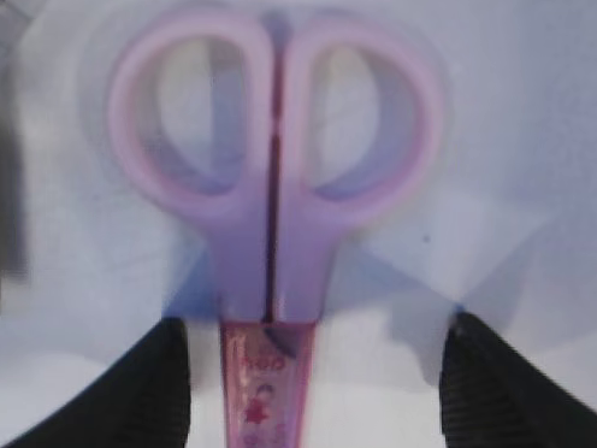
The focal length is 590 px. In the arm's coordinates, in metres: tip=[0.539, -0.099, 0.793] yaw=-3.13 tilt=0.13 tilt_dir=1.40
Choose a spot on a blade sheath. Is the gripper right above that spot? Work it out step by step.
Blade sheath: at (271, 412)
Where the gripper would land: (312, 332)
Offset right in the image ≈ -0.008 m
Offset up in the image ≈ -0.013 m
Image right, in the arm's axes = (cos(yaw), sin(yaw)) = (cos(-3.13), sin(-3.13)) = (-1.000, -0.012)
Image up, in the arm's axes = (-sin(yaw), cos(yaw)) = (0.012, -1.000)
Move = offset right · image right + offset up · image up = -0.008 · (-1.000, -0.012) + (-0.013) · (0.012, -1.000) = (0.008, 0.013) m
New position = tip + move = (0.539, -0.099) + (0.008, 0.013) = (0.547, -0.086) m
Distance to move = √(0.008² + 0.013²) = 0.015 m
Lined up (within 0.02 m)? 0.015 < 0.02, so yes
